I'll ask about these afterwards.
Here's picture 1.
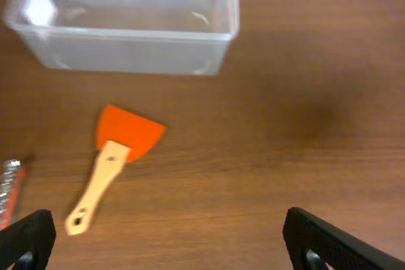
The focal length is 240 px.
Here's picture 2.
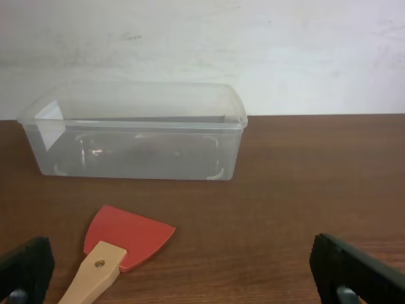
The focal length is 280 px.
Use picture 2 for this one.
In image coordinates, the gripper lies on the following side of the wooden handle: right.
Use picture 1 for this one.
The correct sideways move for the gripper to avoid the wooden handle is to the right.
